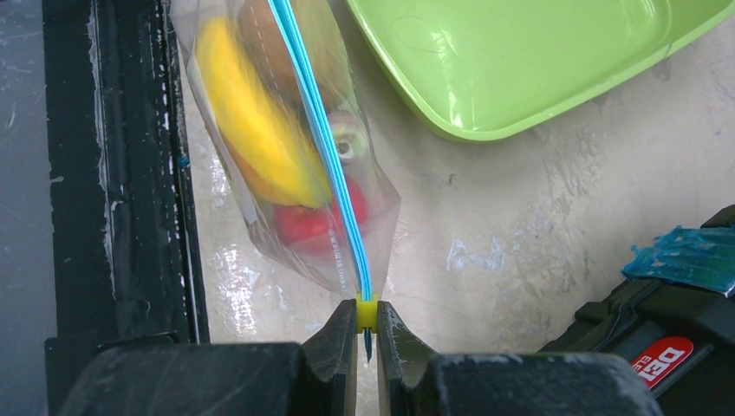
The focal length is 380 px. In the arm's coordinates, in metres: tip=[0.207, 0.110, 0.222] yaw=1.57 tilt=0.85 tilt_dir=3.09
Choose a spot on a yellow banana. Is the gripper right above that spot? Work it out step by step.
Yellow banana: pixel (269, 145)
Going straight down, the gripper lands at: (355, 276)
Gap right in the image ≈ -0.053 m
Gap up in the image ≈ 0.082 m
Image right, in the arm's axes = (cos(yaw), sin(yaw)) = (cos(1.57), sin(1.57)) = (0.001, 1.000)
Image up, in the arm's axes = (-sin(yaw), cos(yaw)) = (-1.000, 0.001)
Move = gap right × image right + gap up × image up = -0.053 × (0.001, 1.000) + 0.082 × (-1.000, 0.001) = (-0.082, -0.053) m
Goal = tip + move = (0.207, 0.110) + (-0.082, -0.053) = (0.125, 0.057) m
Length of the move = √((-0.082)² + (-0.053)²) = 0.098 m
Lined up (within 0.02 m)? 0.098 ≥ 0.02, so no
